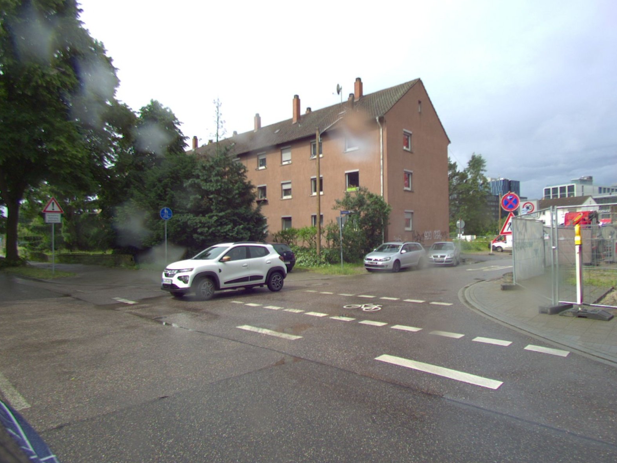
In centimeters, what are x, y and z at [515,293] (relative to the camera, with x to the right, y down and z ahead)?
(531, 155, 981)

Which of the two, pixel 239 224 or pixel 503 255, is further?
pixel 503 255

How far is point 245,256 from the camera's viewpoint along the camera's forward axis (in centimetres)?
1154

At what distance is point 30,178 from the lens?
25.7 metres

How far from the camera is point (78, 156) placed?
22.5m

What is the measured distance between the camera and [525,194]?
1290 centimetres

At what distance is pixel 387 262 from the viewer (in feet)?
61.5

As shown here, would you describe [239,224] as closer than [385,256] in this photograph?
No

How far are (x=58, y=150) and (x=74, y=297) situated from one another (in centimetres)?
1406

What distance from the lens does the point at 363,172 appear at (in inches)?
1042

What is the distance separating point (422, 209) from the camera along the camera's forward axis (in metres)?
28.4

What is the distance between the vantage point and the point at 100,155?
2918cm

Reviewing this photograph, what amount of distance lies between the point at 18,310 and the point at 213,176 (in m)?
14.1

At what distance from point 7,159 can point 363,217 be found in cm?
2203

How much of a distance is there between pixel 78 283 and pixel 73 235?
1413 inches

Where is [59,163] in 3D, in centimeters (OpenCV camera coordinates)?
(-1344, -358, 2185)

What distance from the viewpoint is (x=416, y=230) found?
27.7 metres

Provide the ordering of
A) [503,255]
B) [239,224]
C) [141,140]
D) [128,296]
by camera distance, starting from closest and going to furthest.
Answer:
[128,296], [239,224], [141,140], [503,255]

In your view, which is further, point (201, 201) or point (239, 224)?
point (239, 224)

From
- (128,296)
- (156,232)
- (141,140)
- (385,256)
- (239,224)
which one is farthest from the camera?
(141,140)

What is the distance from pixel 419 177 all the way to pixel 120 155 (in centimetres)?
2135

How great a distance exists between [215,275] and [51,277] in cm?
1081

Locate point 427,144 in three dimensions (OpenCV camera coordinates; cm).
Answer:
(905, -641, 2927)
